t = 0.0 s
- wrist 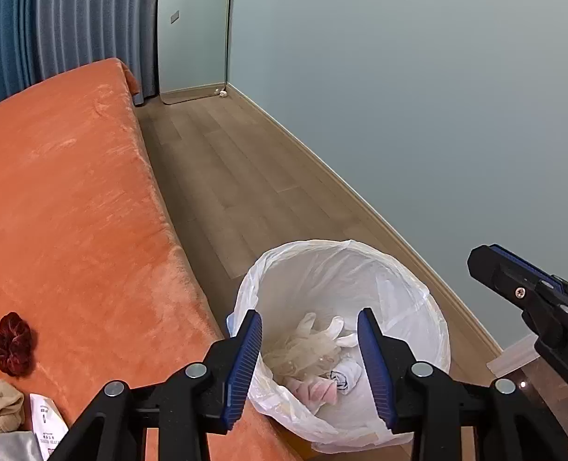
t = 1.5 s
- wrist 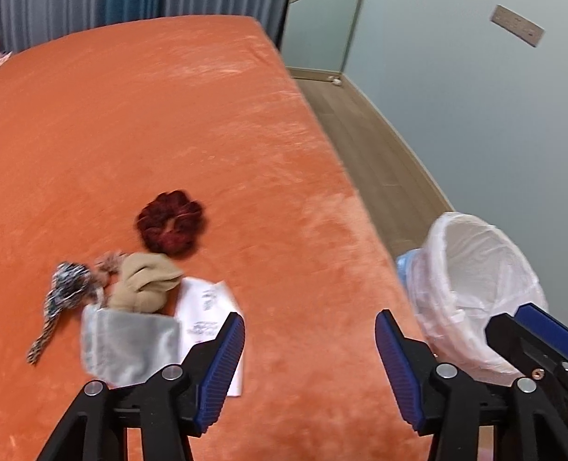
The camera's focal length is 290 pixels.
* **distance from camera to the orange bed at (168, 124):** 443 millimetres
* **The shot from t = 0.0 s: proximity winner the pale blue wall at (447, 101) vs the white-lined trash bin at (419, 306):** the white-lined trash bin
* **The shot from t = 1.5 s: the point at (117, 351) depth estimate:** 200 millimetres
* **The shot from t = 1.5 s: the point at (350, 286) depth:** 306 millimetres
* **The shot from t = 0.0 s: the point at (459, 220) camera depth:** 798 millimetres
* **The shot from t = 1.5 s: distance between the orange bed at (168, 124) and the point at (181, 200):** 210 millimetres
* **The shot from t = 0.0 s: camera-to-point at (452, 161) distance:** 753 millimetres
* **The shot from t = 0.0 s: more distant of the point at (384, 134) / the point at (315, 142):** the point at (315, 142)
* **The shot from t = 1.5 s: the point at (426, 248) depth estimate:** 337 millimetres
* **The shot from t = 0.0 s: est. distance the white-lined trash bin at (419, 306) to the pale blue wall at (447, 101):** 679 millimetres
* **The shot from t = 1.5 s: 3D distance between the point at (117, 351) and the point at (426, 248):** 363 millimetres
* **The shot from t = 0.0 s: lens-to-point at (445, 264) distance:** 894 millimetres
